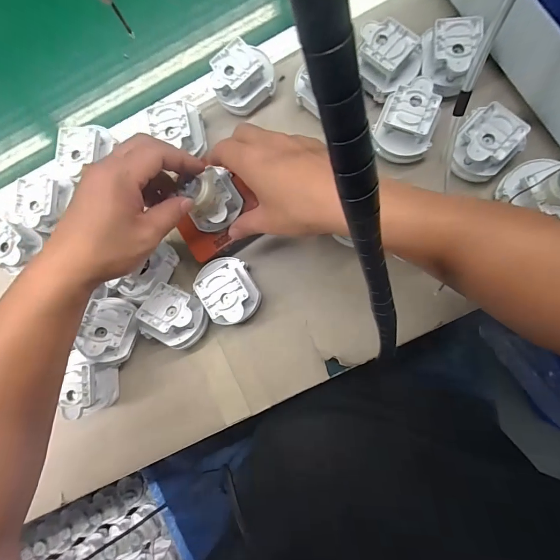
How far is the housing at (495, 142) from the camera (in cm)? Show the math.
Endpoints: (511, 111), (460, 178)
Actual size ~ 8.4 cm
Size in the image = sqrt((511 - 460)**2 + (178 - 111)**2) = 84 px
Focal length ~ 350 px
Distance from the camera = focal length * actual size / size in the image = 350 * 8.4 / 84 = 35.0 cm
